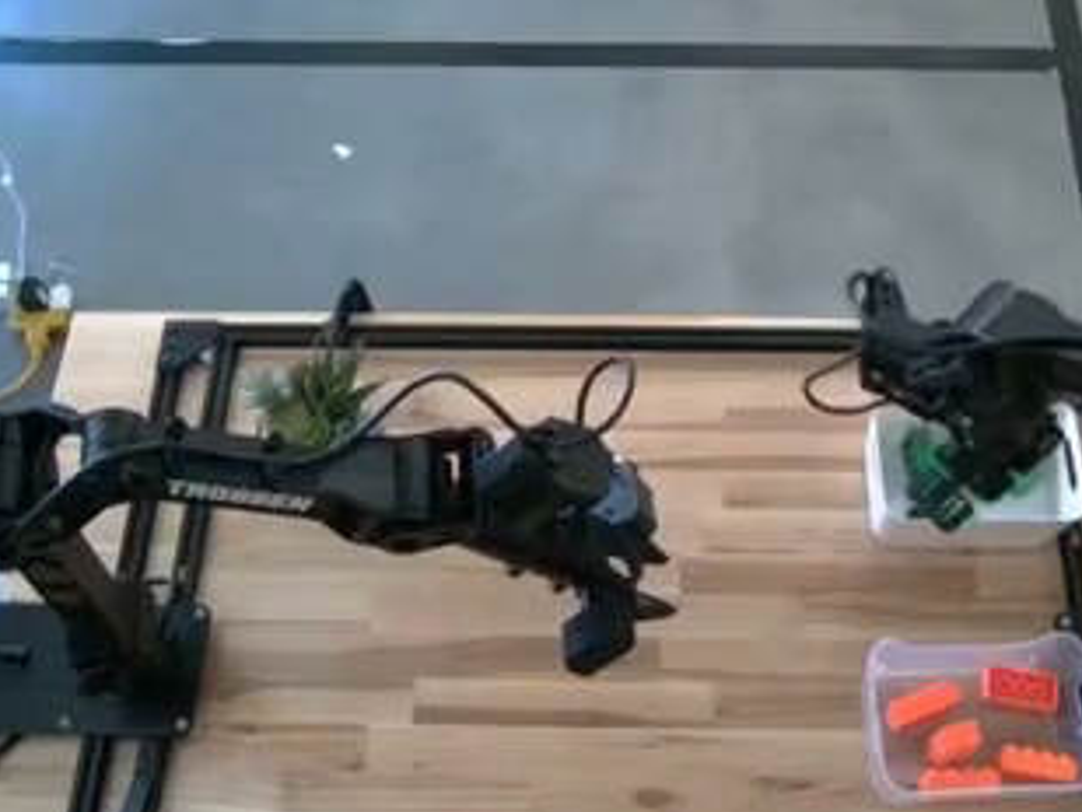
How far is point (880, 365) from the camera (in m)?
0.902
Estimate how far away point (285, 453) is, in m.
0.725
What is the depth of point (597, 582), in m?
0.857
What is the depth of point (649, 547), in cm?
91.9
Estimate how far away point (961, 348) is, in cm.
80.0
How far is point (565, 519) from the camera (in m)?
0.831
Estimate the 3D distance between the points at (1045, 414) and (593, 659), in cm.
44.7
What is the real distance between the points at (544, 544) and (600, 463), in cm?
8.6
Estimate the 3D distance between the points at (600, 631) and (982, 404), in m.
0.337
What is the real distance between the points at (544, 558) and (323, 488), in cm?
17.6
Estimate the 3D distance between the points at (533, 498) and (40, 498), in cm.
30.9
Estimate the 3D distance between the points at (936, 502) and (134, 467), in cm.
63.3
